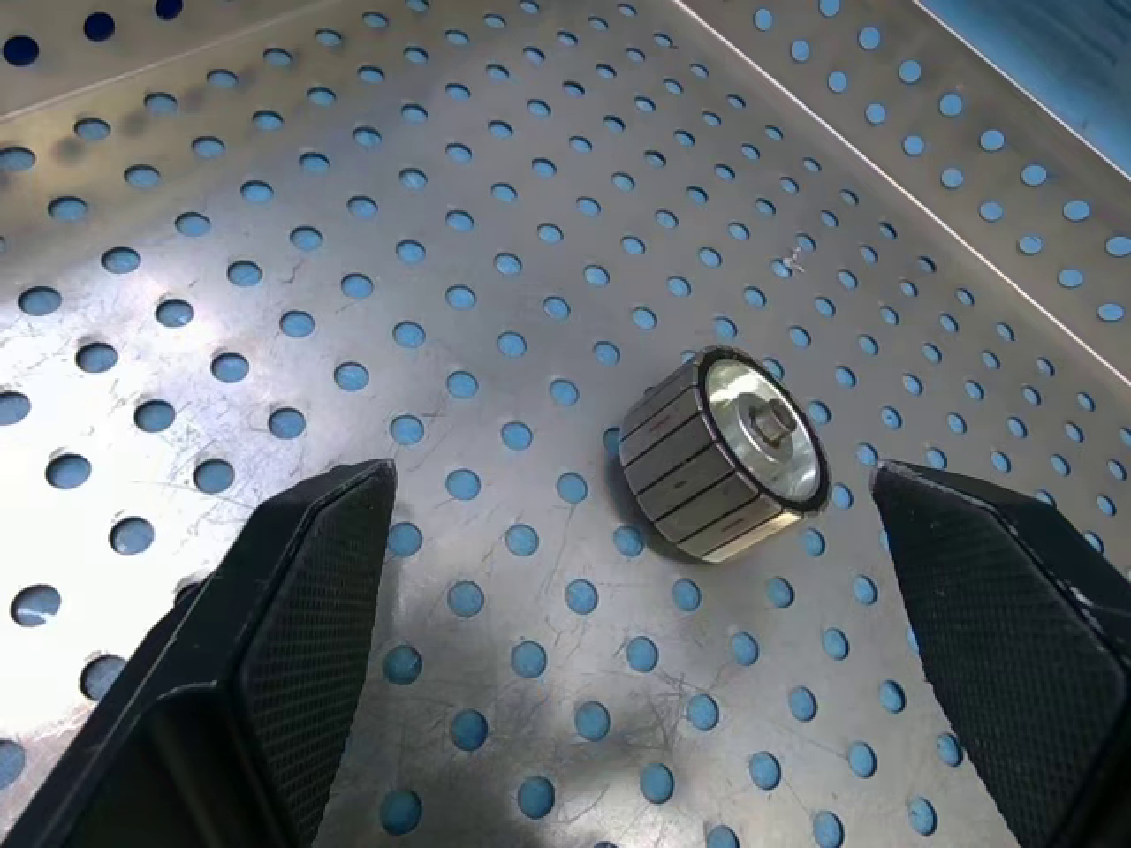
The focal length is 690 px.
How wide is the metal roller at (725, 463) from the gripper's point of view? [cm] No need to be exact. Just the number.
3

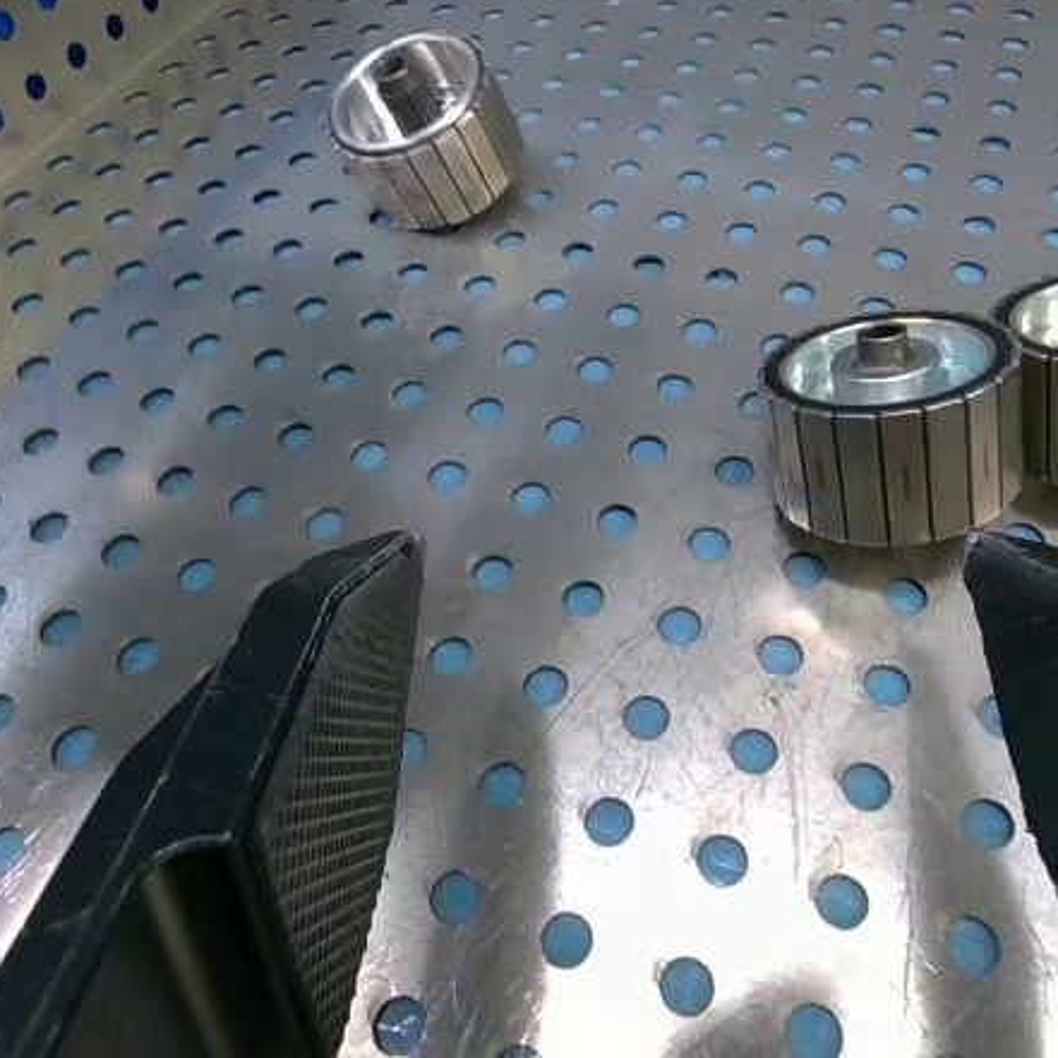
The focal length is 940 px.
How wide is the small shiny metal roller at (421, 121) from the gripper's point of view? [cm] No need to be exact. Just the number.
4

